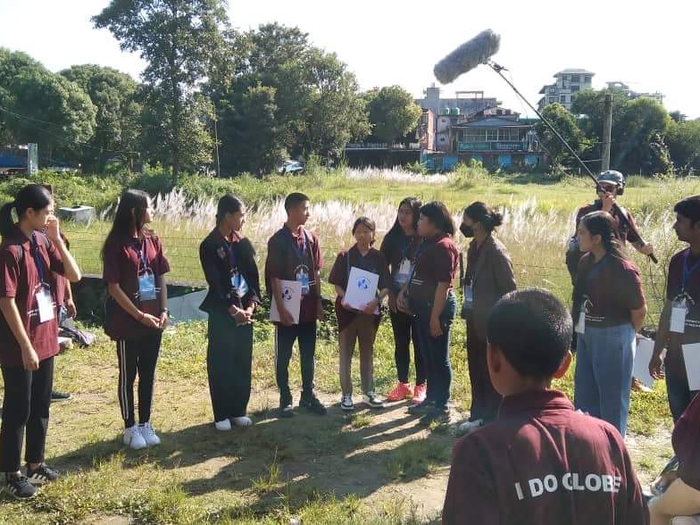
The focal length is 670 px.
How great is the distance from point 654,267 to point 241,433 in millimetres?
5100

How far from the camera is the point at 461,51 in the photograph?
7.50 meters

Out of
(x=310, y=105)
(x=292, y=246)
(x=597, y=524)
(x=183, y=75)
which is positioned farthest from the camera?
(x=310, y=105)

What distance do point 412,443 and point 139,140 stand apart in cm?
2711

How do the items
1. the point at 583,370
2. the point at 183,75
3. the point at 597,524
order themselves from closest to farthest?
1. the point at 597,524
2. the point at 583,370
3. the point at 183,75

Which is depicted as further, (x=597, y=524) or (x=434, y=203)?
(x=434, y=203)

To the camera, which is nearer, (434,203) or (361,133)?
(434,203)

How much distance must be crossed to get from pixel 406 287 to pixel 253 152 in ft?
120

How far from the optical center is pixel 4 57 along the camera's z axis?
44443mm

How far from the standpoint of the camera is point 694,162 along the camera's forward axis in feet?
161

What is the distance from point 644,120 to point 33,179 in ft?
133

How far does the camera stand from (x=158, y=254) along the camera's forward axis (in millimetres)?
4683

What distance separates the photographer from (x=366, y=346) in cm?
560

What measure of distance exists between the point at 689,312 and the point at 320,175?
28515 mm

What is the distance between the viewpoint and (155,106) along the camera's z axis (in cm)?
2854

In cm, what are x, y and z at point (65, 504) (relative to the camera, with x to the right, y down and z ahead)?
(-159, 135, 373)

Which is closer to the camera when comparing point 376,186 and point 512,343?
point 512,343

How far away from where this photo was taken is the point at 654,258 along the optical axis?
5.64 m

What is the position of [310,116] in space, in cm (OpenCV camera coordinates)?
(-265, -972, 4463)

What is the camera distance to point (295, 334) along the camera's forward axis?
533cm

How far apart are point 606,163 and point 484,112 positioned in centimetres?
6221

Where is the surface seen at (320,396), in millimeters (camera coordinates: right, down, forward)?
(-263, 1178, 5880)

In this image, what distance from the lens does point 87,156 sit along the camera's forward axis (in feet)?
138
